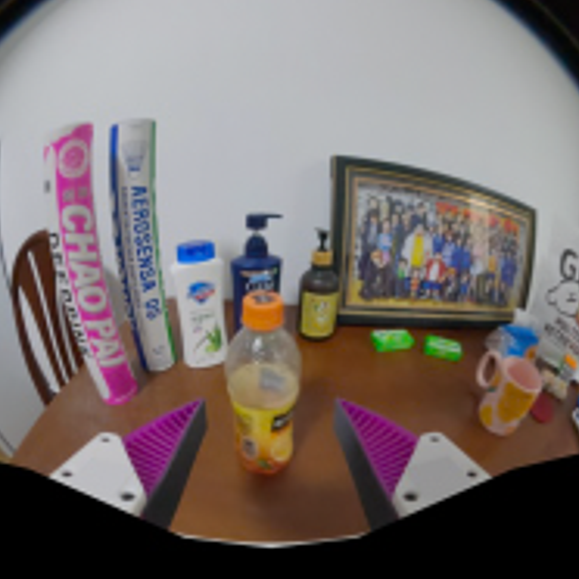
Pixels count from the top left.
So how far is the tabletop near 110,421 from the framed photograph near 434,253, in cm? It's about 68.8 centimeters.
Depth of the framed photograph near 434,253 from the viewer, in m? 0.544 meters, roughly.
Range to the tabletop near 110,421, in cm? Estimated at 29.3 centimeters.
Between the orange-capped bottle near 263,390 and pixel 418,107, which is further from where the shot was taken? Pixel 418,107 is further away.
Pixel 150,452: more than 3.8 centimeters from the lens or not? yes
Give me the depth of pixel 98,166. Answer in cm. Looks like 54.3 centimeters.
